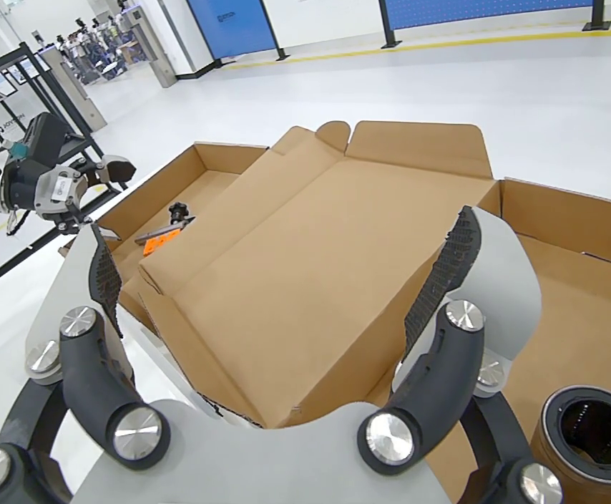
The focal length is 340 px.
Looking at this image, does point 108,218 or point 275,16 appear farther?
point 275,16

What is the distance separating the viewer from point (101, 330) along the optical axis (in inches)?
3.10

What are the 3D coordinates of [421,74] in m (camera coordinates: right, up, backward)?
(0.732, 1.131, -2.134)

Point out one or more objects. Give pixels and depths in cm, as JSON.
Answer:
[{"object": "cylindrical bearing", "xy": [594, 450], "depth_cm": 21.2}]

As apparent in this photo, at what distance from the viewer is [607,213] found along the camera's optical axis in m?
0.29

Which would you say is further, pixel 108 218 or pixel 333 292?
pixel 108 218

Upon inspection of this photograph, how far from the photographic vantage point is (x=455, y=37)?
235.2cm

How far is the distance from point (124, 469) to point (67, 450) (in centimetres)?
39.6

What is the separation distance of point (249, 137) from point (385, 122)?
209.0 cm

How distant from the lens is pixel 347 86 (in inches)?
93.75

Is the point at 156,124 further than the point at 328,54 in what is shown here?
Yes

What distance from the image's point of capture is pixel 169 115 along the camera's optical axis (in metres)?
3.38

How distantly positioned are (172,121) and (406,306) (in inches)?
138.15

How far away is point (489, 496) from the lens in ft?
0.23

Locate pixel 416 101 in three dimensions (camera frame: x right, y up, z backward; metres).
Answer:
(0.621, 0.853, -1.929)

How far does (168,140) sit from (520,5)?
111.16 inches

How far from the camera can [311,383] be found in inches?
10.50

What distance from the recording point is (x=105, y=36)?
4.55m
